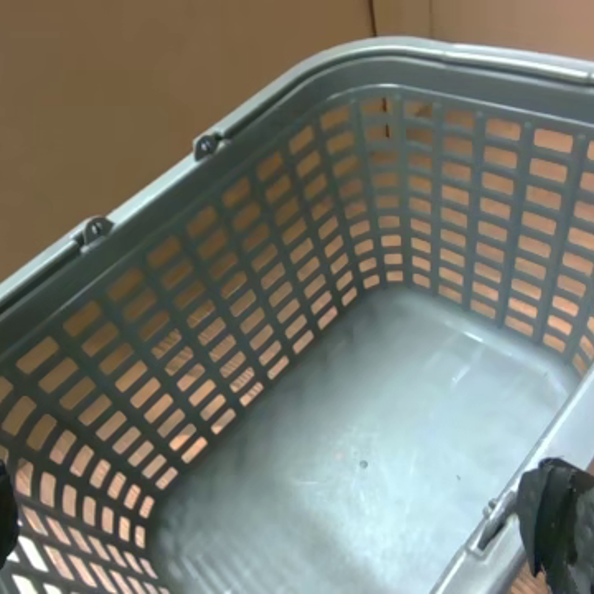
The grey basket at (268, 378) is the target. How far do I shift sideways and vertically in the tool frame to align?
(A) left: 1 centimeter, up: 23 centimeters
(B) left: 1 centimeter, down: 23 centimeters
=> B
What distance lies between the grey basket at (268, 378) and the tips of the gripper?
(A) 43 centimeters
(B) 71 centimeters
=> A
